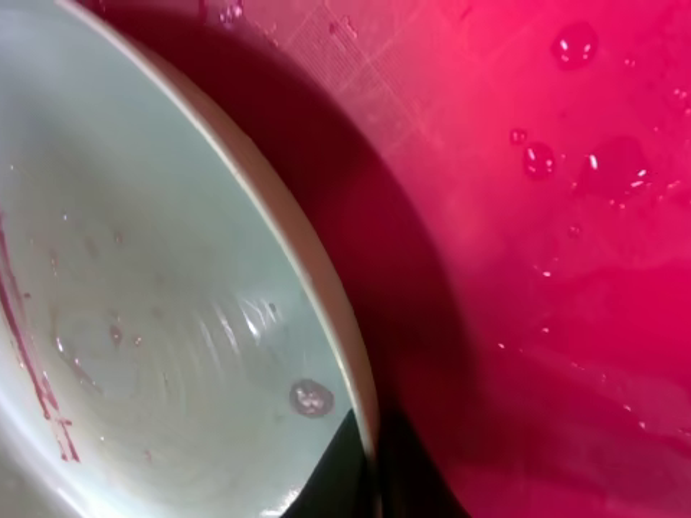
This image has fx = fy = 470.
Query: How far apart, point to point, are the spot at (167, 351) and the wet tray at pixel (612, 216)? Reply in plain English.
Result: It's about 10.7 cm.
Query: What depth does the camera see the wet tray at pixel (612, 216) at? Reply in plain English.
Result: Roughly 6.6 cm.
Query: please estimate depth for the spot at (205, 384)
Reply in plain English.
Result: I'd estimate 12.0 cm.
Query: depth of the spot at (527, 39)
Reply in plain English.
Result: The depth is 6.4 cm.
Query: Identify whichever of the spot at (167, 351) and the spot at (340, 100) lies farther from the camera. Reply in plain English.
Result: The spot at (167, 351) is the more distant one.
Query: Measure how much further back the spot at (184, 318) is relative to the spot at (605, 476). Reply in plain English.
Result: Estimated 3.7 cm.
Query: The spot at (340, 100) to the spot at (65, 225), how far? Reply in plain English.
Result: That's roughly 8.7 cm.
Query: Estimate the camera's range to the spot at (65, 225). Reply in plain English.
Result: 12.6 cm, roughly.
